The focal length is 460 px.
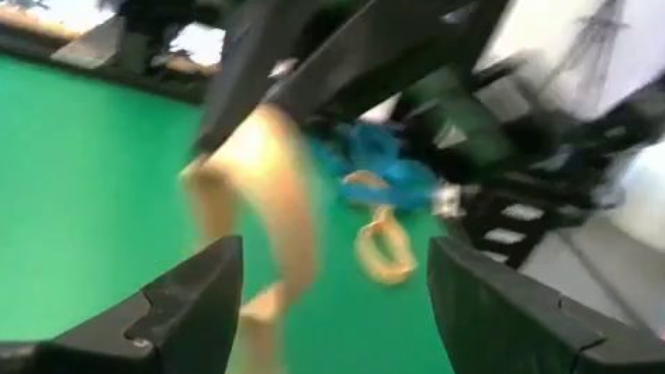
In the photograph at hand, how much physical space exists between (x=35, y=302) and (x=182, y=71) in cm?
35.3

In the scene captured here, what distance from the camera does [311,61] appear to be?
119 mm

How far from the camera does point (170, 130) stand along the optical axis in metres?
0.458

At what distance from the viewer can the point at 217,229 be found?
12.4cm

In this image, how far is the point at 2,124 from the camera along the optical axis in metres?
0.370

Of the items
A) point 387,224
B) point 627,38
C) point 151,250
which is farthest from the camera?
point 627,38

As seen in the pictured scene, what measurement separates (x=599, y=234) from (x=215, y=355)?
118.00 inches

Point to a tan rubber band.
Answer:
(263,210)

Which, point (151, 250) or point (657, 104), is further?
point (657, 104)

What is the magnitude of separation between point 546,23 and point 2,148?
9.677ft

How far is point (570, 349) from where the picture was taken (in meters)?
0.062

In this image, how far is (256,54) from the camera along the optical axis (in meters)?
0.113

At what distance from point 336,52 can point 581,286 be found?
7.554 feet

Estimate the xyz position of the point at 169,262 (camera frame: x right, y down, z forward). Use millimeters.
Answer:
(-114, 53, 310)

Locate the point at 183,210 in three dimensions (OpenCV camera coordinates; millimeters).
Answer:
(-121, 19, 361)

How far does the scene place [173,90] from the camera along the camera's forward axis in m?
0.511

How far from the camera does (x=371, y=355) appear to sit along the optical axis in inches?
12.12

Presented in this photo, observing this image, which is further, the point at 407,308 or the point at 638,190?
the point at 638,190
